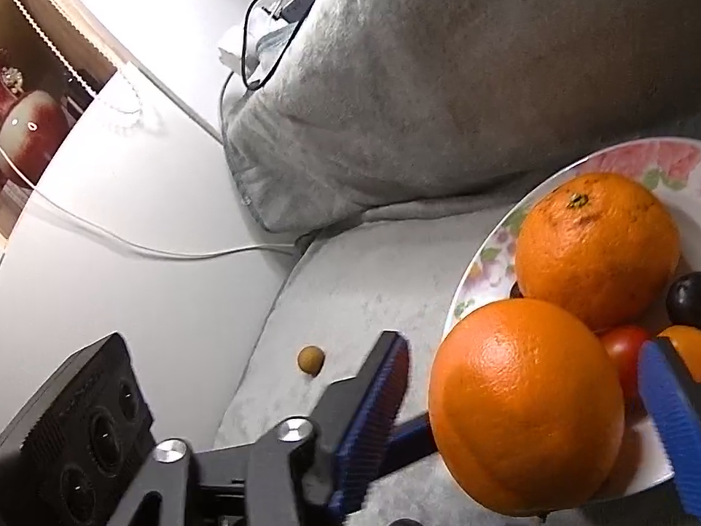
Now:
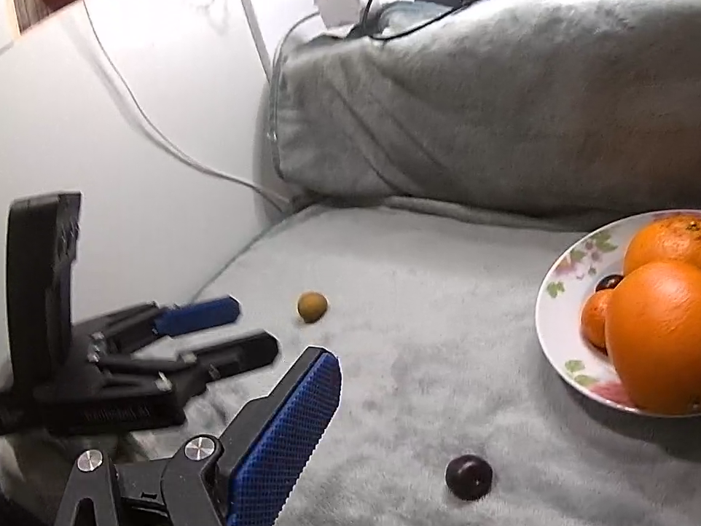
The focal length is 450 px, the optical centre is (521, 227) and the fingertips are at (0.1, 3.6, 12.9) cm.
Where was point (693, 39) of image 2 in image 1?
out of view
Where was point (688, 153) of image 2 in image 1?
[569, 80]
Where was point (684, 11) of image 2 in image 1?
out of view
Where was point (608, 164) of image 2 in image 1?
[494, 127]
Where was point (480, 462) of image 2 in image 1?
out of view
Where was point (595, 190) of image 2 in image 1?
[502, 158]
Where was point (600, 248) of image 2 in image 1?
[516, 236]
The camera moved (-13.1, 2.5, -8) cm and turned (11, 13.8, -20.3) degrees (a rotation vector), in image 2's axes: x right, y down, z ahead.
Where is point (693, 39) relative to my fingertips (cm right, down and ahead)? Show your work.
In image 1: out of view, so can't triangulate
Estimated depth: about 26.2 cm
Right of the camera: about 11.3 cm
Down from the camera: about -12.4 cm
From the fingertips = (right, down, depth) - fingertips = (11.3, -12.4, 26.2) - (0.1, 3.6, 12.9) = (11.2, -16.0, 13.3) cm
Would closing now pinch that exact spot? no
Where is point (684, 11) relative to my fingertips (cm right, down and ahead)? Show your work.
In image 1: out of view, so can't triangulate
Estimated depth: about 25.8 cm
Right of the camera: about 10.8 cm
Down from the camera: about -14.3 cm
From the fingertips = (right, down, depth) - fingertips = (10.8, -14.3, 25.8) - (0.1, 3.6, 12.9) = (10.7, -17.9, 12.9) cm
Would closing now pinch that exact spot? no
